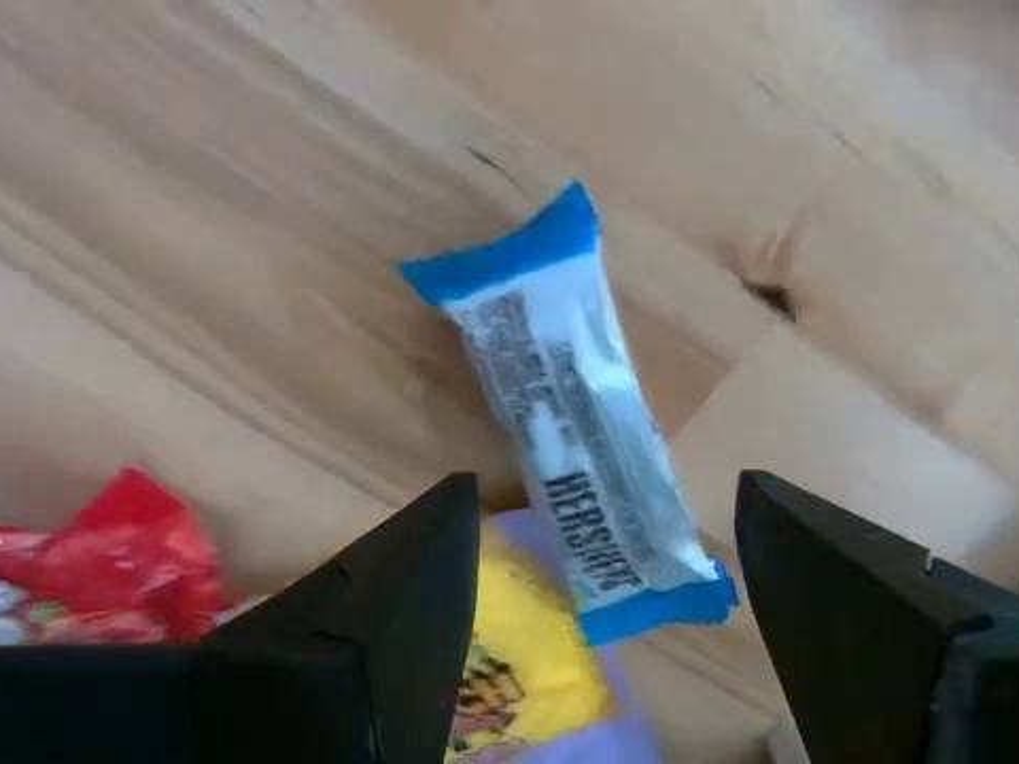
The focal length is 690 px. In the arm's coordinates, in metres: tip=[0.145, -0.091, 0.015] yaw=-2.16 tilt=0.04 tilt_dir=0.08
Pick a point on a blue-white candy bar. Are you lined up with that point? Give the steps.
Blue-white candy bar: at (567, 414)
Going straight down, the gripper lands at: (614, 464)
Offset right in the image ≈ -0.009 m
Offset up in the image ≈ 0.010 m
Image right, in the arm's axes = (cos(yaw), sin(yaw)) = (cos(-2.16), sin(-2.16)) = (-0.556, -0.831)
Image up, in the arm's axes = (-sin(yaw), cos(yaw)) = (0.831, -0.556)
Move = offset right · image right + offset up · image up = -0.009 · (-0.556, -0.831) + 0.010 · (0.831, -0.556) = (0.013, 0.002) m
Goal = tip + move = (0.145, -0.091) + (0.013, 0.002) = (0.158, -0.089) m
Length of the move = √(0.013² + 0.002²) = 0.013 m
Lined up (within 0.02 m)? 0.013 < 0.02, so yes
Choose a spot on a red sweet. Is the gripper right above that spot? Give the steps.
Red sweet: at (62, 563)
Going straight down, the gripper lands at: (614, 464)
Offset right in the image ≈ -0.101 m
Offset up in the image ≈ -0.020 m
Image right, in the arm's axes = (cos(yaw), sin(yaw)) = (cos(-2.16), sin(-2.16)) = (-0.556, -0.831)
Image up, in the arm's axes = (-sin(yaw), cos(yaw)) = (0.831, -0.556)
Move = offset right · image right + offset up · image up = -0.101 · (-0.556, -0.831) + (-0.020) · (0.831, -0.556) = (0.040, 0.095) m
Goal = tip + move = (0.145, -0.091) + (0.040, 0.095) = (0.185, 0.004) m
Length of the move = √(0.040² + 0.095²) = 0.103 m
Lined up (within 0.02 m)? 0.103 ≥ 0.02, so no
